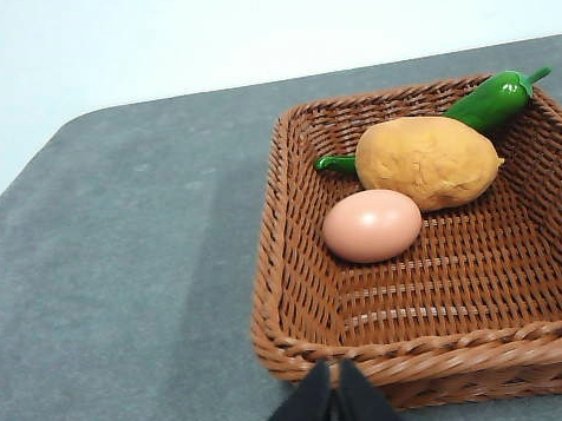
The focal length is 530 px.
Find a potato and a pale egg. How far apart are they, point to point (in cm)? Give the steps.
Potato: at (427, 159), depth: about 33.3 cm
Pale egg: at (372, 224), depth: about 31.0 cm
Gap across the image: about 5.5 cm
Depth gap = 33.3 - 31.0 = 2.3 cm
Total distance = sqrt(gap across the image^2 + depth gap^2) = sqrt(5.5^2 + 2.3^2) = 6.0 cm
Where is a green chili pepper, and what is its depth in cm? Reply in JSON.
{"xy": [487, 100], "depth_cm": 38.1}
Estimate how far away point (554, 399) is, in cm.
24.8
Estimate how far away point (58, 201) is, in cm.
48.9
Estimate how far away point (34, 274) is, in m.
0.393
